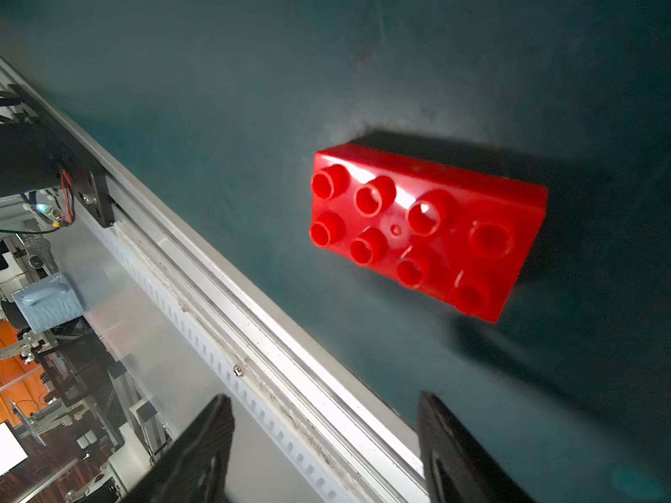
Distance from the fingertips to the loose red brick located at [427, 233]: 6.4 cm.
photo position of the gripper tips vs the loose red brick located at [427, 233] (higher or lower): Lower.
